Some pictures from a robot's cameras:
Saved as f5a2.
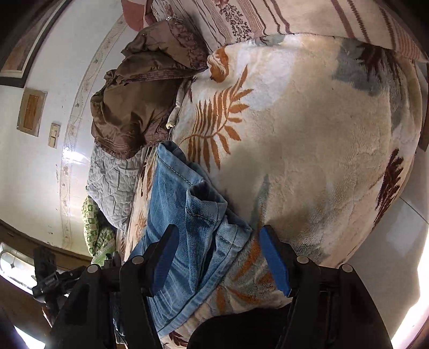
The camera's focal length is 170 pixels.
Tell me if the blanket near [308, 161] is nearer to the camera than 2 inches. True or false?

false

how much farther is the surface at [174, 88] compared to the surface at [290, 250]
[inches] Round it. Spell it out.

thirteen inches

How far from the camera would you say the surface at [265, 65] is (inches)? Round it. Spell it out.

five inches

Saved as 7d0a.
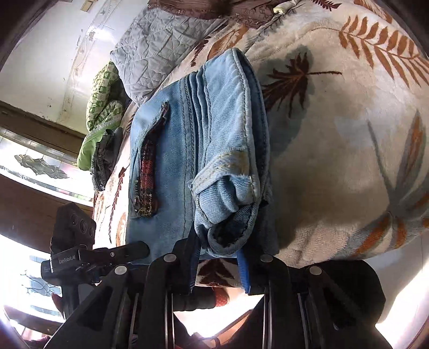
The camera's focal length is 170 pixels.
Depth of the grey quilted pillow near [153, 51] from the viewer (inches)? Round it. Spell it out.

fifteen inches

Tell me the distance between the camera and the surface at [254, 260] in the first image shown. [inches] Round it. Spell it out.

five inches

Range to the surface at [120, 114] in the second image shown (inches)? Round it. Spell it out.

twenty-six inches

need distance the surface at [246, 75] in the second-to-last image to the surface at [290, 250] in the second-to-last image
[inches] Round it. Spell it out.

seven inches

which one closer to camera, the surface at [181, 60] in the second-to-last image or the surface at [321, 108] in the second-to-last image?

the surface at [321, 108] in the second-to-last image

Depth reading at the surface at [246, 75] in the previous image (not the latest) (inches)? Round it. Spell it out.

six inches

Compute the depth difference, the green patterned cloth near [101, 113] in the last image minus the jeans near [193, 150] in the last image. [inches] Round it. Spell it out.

twenty inches

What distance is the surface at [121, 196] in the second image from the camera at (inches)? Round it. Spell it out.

fifteen inches

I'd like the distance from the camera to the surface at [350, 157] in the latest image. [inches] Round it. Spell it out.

four inches

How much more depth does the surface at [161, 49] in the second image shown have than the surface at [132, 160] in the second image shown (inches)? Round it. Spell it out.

eight inches

